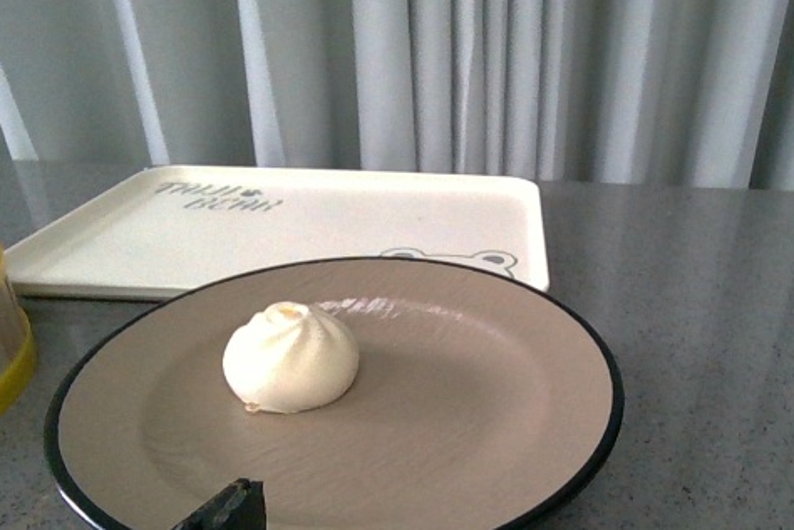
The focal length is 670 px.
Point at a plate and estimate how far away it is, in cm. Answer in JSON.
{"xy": [479, 413], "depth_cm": 29.4}
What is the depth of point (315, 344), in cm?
28.3
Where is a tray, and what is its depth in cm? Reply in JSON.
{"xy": [178, 228], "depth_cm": 55.0}
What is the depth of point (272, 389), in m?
0.279
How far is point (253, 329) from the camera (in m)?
0.284
